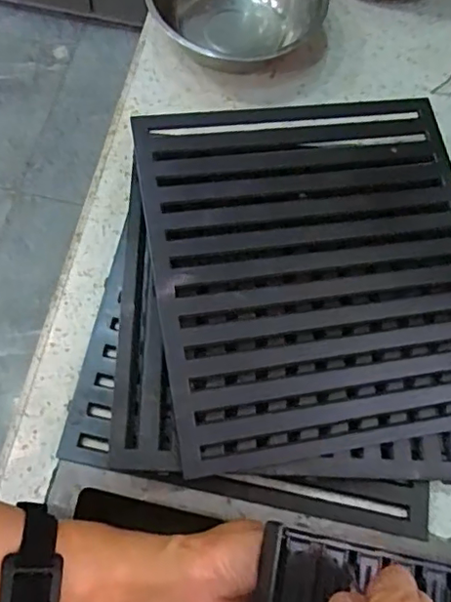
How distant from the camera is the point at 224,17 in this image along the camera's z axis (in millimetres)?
743

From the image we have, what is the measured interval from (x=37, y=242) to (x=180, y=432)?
3.458 feet

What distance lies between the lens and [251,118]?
1.924 feet

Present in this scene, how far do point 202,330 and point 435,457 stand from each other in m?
0.238

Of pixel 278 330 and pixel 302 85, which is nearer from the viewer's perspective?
pixel 278 330

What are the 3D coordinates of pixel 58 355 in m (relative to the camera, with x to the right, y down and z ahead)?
(-0.162, 0.051, 0.544)

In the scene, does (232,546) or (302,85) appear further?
(302,85)

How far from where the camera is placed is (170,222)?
535 millimetres

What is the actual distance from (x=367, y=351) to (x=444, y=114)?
13.75 inches

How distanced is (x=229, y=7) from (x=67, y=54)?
1.044 metres

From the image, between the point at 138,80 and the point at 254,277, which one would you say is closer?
the point at 254,277

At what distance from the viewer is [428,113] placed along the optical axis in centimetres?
63.0

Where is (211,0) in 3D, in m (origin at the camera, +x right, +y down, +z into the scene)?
(-0.020, -0.407, 0.736)

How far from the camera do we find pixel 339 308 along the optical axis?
548mm

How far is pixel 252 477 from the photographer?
0.523 m

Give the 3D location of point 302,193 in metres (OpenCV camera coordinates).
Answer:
(0.077, -0.111, 0.575)

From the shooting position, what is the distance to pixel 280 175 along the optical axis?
0.578m

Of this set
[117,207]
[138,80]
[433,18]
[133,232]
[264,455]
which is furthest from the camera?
[433,18]

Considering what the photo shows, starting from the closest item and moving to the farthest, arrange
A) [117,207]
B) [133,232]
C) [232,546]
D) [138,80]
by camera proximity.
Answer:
[232,546], [133,232], [117,207], [138,80]

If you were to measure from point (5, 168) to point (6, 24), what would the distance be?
1.653 feet

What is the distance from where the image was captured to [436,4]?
0.768 metres

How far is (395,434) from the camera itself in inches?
20.70

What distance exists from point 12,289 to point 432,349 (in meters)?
1.092
